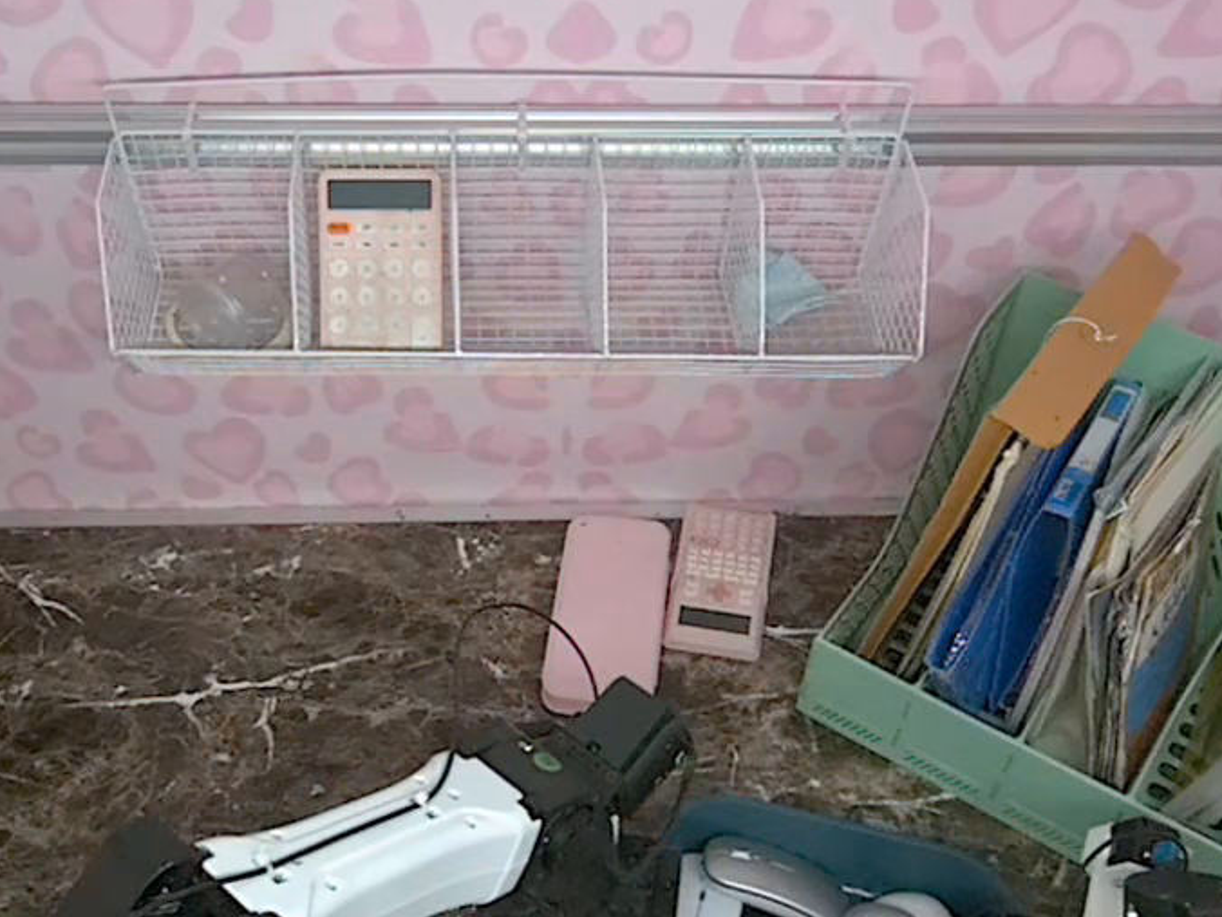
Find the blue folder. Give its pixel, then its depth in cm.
(1002, 590), 96.1 cm
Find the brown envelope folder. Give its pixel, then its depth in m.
(1072, 384), 0.845 m
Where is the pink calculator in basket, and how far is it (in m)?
(378, 232), 0.956 m
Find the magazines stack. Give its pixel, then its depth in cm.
(1152, 529), 89.7 cm
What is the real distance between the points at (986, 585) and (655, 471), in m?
0.366
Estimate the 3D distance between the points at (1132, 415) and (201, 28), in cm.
71.1
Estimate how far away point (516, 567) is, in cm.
119.3
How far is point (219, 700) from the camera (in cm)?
110.5
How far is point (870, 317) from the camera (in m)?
1.024
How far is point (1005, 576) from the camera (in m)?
0.956
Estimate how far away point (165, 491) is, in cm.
126.0
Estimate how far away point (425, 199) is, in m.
0.953
